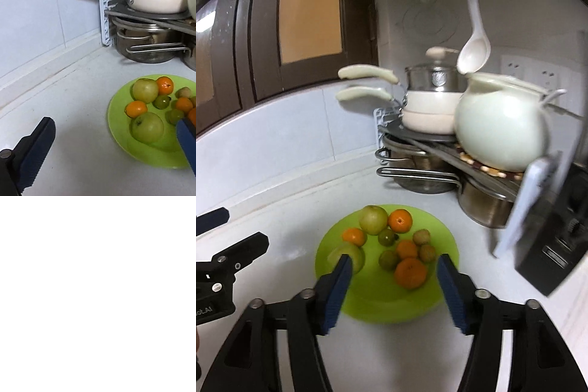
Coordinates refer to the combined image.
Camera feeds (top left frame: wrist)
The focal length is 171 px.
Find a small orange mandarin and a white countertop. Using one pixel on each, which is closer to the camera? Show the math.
Small orange mandarin: at (136, 108), depth ≈ 29.3 cm
White countertop: at (76, 189), depth ≈ 20.4 cm
Compare the depths: 20.4 < 29.3
Closer to the camera: white countertop
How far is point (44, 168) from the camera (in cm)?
22.9
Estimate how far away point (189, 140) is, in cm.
8.9
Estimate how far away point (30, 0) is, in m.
0.32
